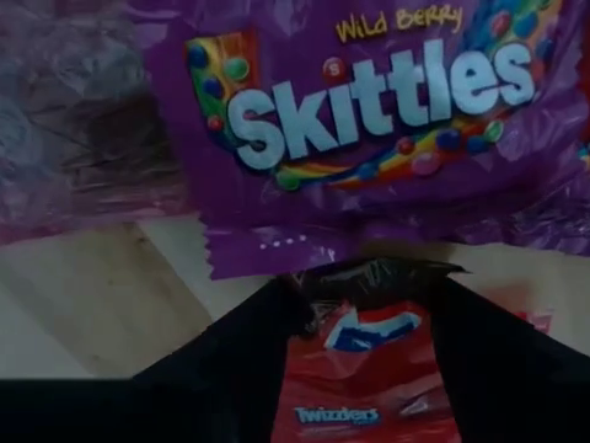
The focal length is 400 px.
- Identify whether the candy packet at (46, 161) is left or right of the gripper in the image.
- left
